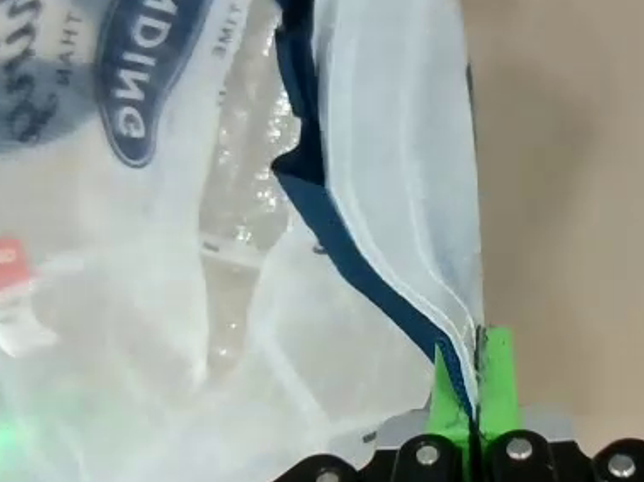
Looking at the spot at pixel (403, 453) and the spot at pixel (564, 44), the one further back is the spot at pixel (564, 44).
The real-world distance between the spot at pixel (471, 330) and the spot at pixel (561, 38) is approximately 20.9 cm.
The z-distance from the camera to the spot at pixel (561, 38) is 27.9 cm.
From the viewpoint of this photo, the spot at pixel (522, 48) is 28.5 cm away.
